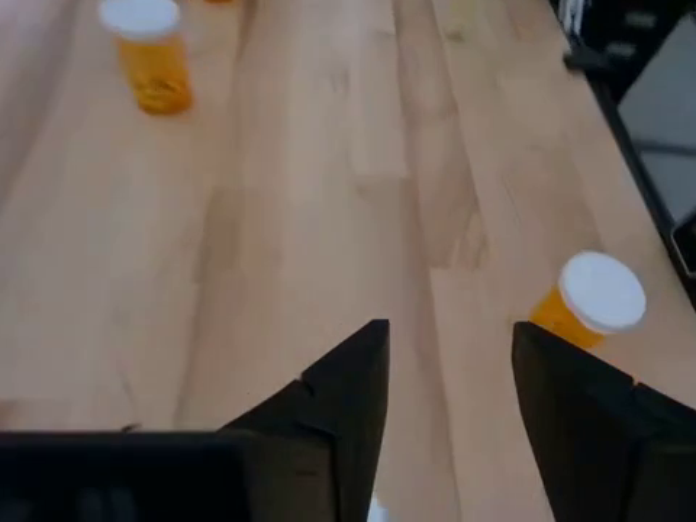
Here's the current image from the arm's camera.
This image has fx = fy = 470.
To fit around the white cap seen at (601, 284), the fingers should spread 4.5cm.
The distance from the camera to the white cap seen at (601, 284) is 24.5cm.
